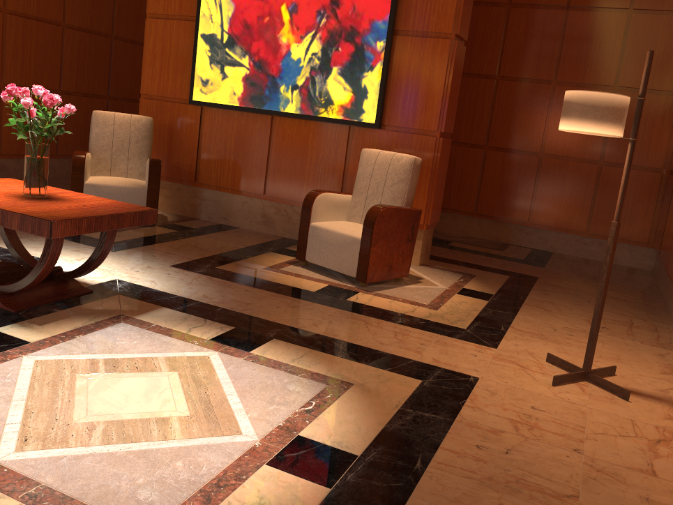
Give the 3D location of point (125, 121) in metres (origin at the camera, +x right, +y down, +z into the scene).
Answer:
(-1.98, -1.23, 5.76)

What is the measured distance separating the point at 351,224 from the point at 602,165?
3480 millimetres

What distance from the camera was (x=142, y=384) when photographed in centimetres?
254

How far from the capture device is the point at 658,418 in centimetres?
284

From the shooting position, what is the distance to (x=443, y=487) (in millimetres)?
2079

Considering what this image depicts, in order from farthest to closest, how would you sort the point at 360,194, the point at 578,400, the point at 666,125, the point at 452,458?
the point at 666,125, the point at 360,194, the point at 578,400, the point at 452,458

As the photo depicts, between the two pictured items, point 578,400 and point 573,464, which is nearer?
point 573,464

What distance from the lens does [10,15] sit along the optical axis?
6.77 metres

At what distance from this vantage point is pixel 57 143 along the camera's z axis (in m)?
7.74

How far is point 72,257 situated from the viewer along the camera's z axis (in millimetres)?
4264

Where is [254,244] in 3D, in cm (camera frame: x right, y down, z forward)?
(-72, -7, 542)

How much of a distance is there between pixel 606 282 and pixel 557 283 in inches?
94.9

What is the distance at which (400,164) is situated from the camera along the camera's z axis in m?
4.70

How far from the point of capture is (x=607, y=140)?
21.6 ft

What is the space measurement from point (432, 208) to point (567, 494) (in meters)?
3.40

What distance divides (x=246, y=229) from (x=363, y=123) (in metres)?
1.61

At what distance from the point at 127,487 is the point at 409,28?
4.31 meters

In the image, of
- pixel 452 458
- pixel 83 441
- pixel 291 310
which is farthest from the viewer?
pixel 291 310

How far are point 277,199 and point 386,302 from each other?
210 cm

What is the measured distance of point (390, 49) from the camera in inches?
202

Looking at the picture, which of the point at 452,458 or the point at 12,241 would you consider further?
the point at 12,241

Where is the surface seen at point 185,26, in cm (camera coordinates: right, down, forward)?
(-148, -222, 598)

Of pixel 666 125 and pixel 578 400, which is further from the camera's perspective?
pixel 666 125
